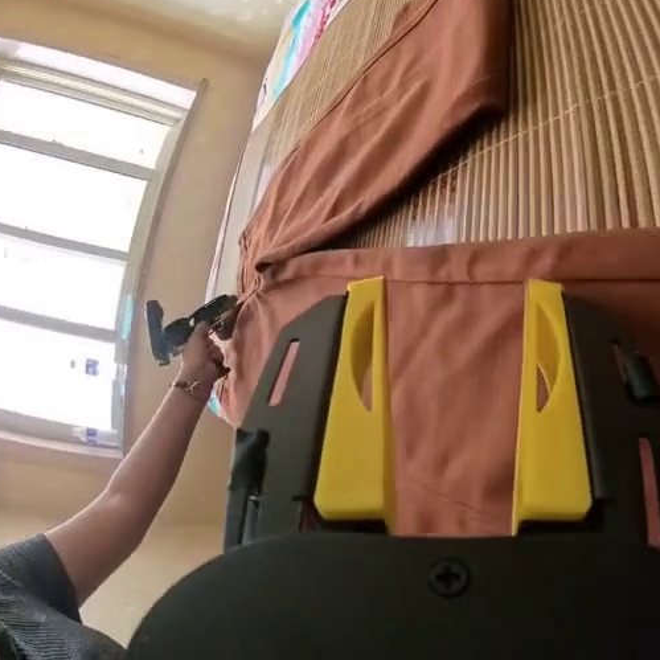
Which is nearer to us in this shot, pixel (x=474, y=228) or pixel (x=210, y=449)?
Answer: Pixel (x=474, y=228).
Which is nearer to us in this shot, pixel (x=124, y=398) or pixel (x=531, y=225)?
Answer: Pixel (x=531, y=225).
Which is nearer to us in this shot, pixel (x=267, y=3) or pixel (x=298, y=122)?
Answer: Pixel (x=298, y=122).
